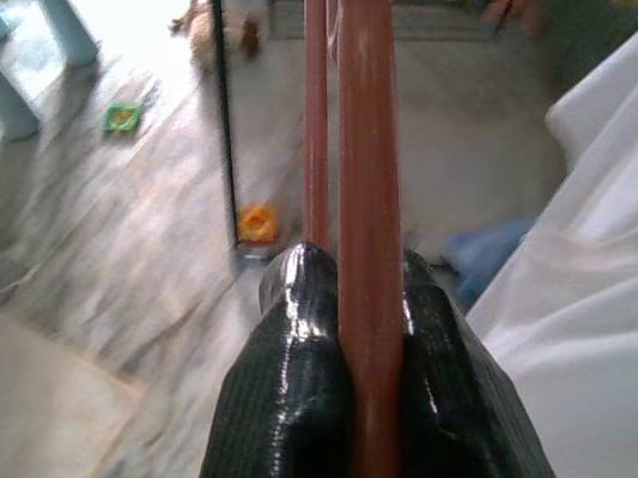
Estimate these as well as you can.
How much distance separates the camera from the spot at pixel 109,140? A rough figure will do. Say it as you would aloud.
nine hundred ninety-two millimetres

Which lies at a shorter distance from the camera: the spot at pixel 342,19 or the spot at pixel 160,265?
the spot at pixel 342,19

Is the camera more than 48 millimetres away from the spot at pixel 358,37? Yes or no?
yes

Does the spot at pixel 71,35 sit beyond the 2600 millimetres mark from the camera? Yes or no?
no

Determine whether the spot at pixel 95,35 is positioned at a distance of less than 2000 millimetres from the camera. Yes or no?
yes

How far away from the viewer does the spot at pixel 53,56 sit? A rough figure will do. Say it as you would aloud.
one thousand one hundred two millimetres

